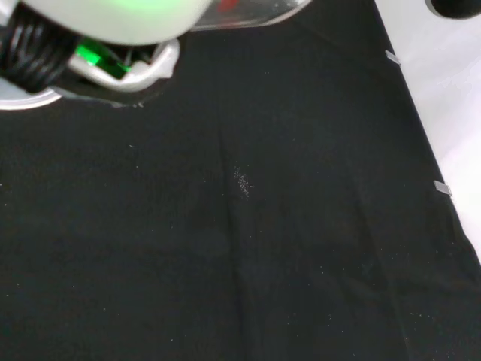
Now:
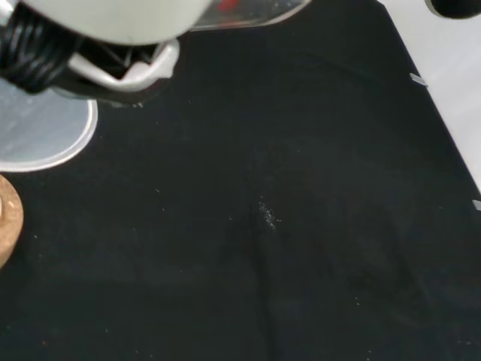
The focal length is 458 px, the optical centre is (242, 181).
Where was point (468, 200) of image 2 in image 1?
[430, 180]
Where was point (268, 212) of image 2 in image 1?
[242, 177]
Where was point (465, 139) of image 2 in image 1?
[432, 121]
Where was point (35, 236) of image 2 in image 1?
[1, 184]
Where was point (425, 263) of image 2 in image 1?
[386, 237]
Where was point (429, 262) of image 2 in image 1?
[390, 237]
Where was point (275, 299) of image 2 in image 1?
[244, 264]
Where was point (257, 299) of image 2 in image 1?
[227, 263]
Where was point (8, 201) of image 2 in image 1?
out of view
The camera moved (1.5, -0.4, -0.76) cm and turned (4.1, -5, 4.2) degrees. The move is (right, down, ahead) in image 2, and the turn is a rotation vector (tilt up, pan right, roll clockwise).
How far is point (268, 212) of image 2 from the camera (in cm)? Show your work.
Same point in image 1: (242, 177)
Lens distortion: small
Without the rotation = (242, 177) rotated by (-4.1, 5, -4.2) degrees = (283, 208)
Disparity in x = 283 − 268 = 15 px
Pixels from centre = 283 − 242 = 41 px
Depth = (focal length × move right − pixels from centre × move ahead) / disparity = (458 × 1.5 − 41 × (-0.76)) / 15 = (687 − (-31.16)) / 15 = 718.16 / 15 = 47.9 cm
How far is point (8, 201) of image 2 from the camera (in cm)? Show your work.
Same point in image 1: out of view, so can't triangulate
Estimated depth ≈ 30.1 cm
